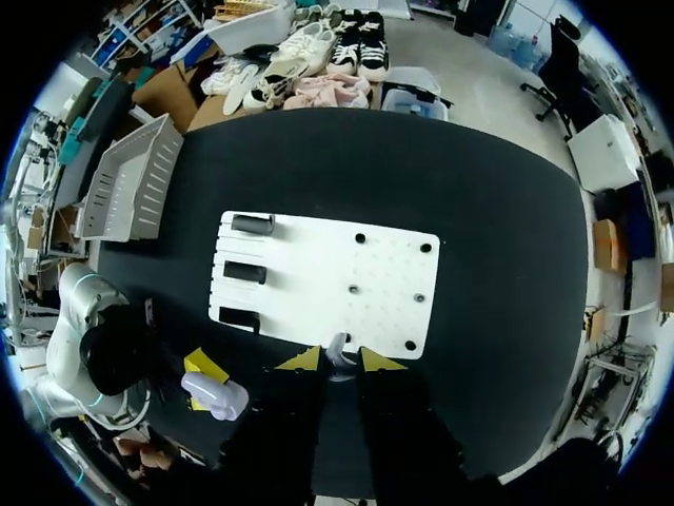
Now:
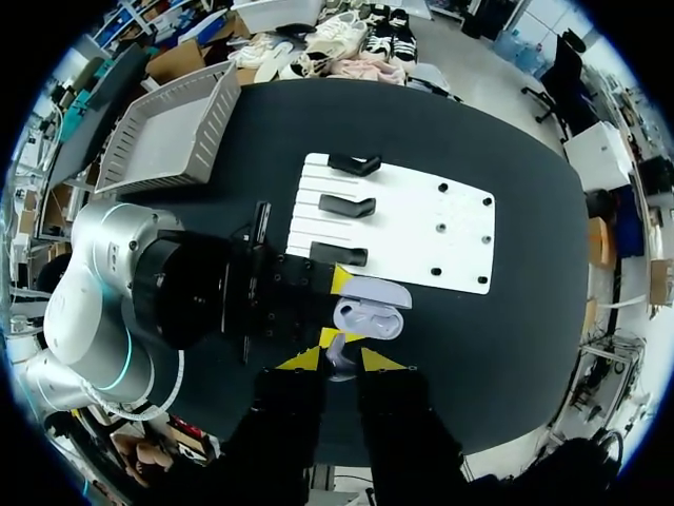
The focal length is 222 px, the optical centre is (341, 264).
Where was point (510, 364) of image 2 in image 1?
[457, 425]
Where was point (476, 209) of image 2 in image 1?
[408, 259]
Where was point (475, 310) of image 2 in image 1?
hidden
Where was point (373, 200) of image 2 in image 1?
[263, 269]
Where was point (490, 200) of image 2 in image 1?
[430, 246]
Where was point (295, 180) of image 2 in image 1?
[215, 240]
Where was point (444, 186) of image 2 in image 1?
[362, 236]
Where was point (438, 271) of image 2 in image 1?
[348, 337]
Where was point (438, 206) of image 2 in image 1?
[352, 261]
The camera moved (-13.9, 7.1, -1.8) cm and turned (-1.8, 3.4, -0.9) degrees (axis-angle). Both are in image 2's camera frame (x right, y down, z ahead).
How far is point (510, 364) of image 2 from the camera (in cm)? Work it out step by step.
Same point in image 1: (457, 425)
Lens distortion: too large to triangulate
Estimated depth ≈ 28.5 cm
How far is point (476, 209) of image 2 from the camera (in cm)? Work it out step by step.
Same point in image 1: (408, 259)
Lens distortion: too large to triangulate
Estimated depth ≈ 28.5 cm
